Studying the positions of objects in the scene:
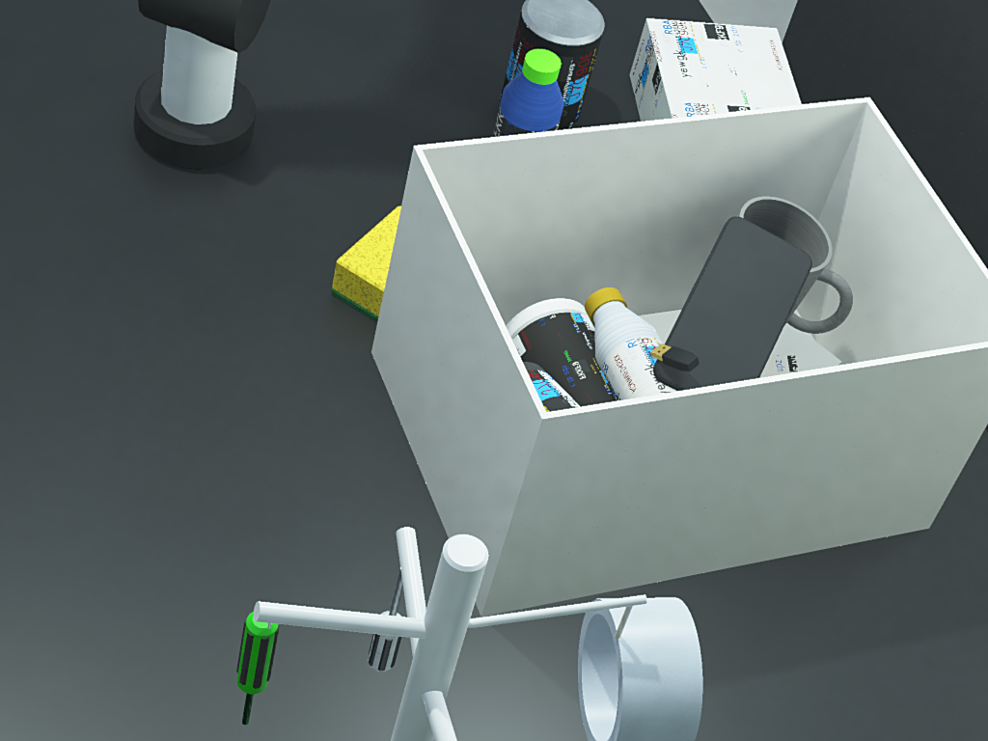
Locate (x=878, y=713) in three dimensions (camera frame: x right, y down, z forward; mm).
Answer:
(277, 247, 1450)

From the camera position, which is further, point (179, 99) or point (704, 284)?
point (179, 99)

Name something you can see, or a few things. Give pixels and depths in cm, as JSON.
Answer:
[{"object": "USB stick", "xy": [675, 357], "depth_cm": 142.9}]

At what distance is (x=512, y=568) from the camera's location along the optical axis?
140.8 centimetres

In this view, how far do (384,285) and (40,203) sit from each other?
0.295 metres

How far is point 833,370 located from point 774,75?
0.530m

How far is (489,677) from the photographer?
1409mm

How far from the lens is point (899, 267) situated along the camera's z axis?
5.111 feet

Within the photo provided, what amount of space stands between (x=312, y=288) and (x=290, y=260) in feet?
0.117

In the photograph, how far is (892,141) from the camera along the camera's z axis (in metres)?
1.542

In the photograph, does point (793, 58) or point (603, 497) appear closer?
point (603, 497)

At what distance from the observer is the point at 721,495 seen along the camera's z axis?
4.696 ft

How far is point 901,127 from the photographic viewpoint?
2.217 metres

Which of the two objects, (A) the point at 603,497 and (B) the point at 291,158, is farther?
(B) the point at 291,158

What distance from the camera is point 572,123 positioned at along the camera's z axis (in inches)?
71.51

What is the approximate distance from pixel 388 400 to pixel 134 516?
0.227 metres

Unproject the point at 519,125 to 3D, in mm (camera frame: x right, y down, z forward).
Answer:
(21, -205, 1686)

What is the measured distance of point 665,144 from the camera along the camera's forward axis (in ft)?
4.994
